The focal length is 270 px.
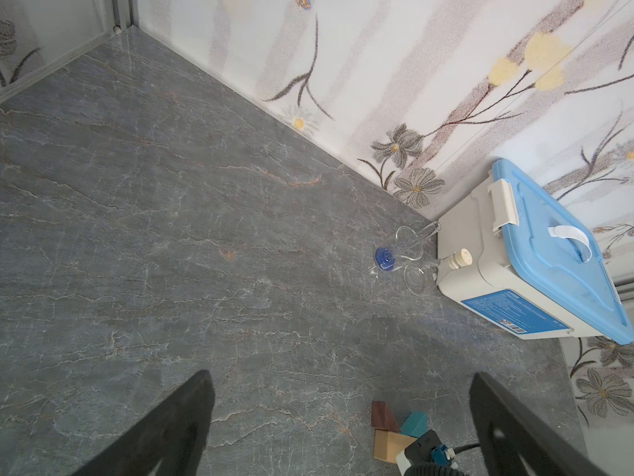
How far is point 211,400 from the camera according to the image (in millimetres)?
102

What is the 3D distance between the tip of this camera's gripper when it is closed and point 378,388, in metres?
0.33

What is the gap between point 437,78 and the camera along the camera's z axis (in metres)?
0.42

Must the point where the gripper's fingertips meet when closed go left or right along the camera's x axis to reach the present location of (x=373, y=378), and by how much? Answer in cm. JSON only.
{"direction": "right", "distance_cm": 7.4}

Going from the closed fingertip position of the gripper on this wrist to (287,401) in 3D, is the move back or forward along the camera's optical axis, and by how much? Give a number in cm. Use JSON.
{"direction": "forward", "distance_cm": 22.4}

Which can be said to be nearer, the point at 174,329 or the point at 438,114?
the point at 174,329

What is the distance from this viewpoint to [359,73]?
444 millimetres

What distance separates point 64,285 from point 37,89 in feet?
0.76

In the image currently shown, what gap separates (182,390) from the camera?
0.307ft

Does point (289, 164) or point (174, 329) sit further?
point (289, 164)

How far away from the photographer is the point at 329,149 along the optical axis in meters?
0.56

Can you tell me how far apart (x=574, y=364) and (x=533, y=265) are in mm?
565

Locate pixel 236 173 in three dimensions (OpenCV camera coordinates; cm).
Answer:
(-12.0, -9.1, 41.4)

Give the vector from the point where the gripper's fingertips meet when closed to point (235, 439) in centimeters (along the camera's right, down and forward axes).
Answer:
(-9.1, 14.6, 18.9)

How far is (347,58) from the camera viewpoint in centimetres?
43.2

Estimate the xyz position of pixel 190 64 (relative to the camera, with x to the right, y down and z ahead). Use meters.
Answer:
(-0.208, -0.270, 0.459)

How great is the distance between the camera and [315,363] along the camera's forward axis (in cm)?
35.1

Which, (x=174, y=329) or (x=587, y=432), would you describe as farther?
(x=587, y=432)

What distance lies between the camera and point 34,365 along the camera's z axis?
24.8 centimetres

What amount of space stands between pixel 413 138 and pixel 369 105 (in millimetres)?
105

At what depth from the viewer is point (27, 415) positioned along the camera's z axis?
0.774 ft

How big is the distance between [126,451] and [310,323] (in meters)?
0.31

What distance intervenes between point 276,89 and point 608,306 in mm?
698

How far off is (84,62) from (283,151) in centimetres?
27.9

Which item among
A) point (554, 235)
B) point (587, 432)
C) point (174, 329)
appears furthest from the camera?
point (587, 432)

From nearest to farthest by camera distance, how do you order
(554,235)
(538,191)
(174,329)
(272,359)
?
(174,329) < (272,359) < (554,235) < (538,191)

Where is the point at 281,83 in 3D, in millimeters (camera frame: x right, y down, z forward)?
(-62, -259, 482)
